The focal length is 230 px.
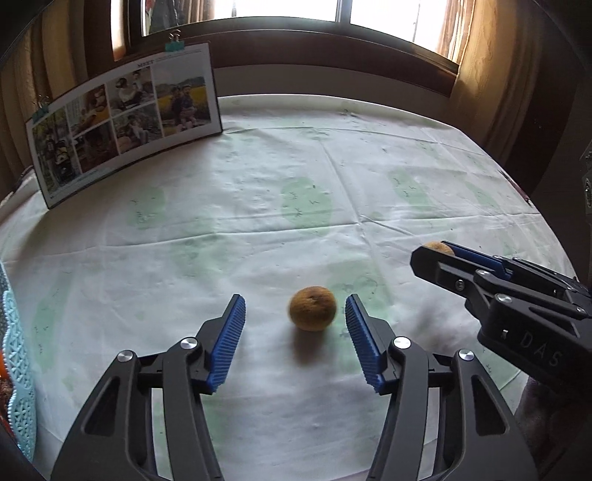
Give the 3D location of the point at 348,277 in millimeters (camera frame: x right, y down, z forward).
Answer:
(38, 24, 153)

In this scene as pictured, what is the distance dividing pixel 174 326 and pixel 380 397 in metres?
0.13

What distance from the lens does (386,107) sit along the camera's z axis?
1.236 ft

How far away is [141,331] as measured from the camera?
114 mm

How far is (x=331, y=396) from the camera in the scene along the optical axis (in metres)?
0.10

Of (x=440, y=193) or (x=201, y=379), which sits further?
(x=440, y=193)

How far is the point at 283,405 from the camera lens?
0.10 m

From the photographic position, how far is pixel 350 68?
0.54m

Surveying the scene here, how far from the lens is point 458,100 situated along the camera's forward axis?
571mm

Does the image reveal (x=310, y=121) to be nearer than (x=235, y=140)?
No

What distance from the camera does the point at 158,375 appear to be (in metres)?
0.06

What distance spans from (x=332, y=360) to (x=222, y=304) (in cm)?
7.4

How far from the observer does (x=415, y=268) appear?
11.7 cm

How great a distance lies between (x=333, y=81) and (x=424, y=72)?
36.6cm

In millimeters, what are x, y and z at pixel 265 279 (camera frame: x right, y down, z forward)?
(-19, 24, 148)

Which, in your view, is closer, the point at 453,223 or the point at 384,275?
the point at 384,275

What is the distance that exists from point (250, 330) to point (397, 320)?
0.309ft
